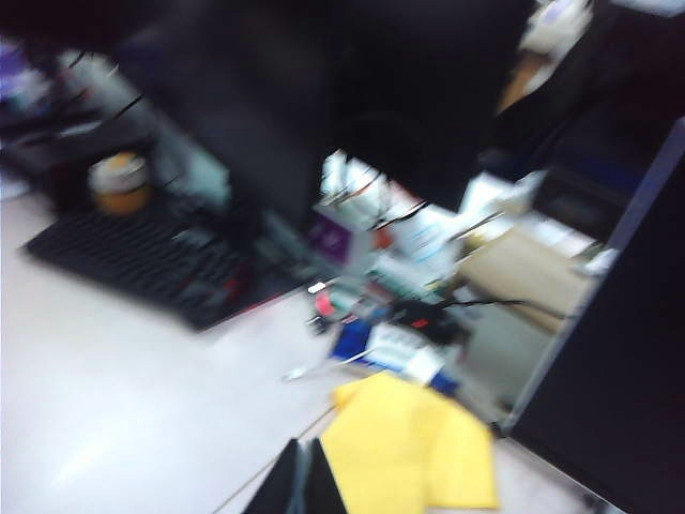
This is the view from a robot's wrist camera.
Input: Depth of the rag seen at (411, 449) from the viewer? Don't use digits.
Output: Fifty-nine centimetres.
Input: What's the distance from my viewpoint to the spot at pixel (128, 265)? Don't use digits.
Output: Seventy-eight centimetres.
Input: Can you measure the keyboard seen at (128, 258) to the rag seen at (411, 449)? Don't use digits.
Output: Fifty-three centimetres.
